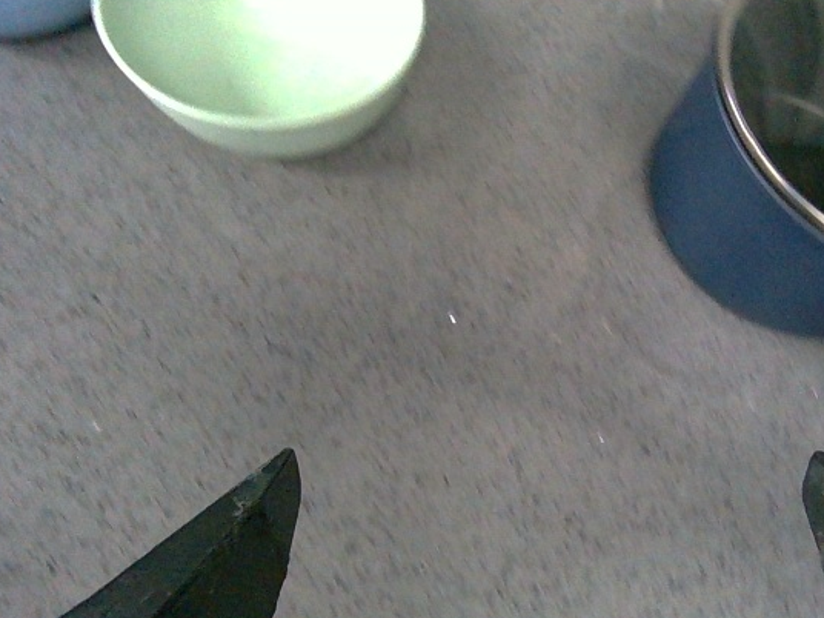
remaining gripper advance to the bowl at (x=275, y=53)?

27.0 cm

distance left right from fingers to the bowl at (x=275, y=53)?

12.0 cm left

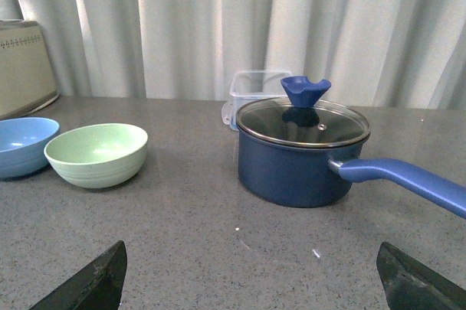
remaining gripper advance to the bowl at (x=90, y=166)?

24.5 cm

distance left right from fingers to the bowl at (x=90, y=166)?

16.3 cm left

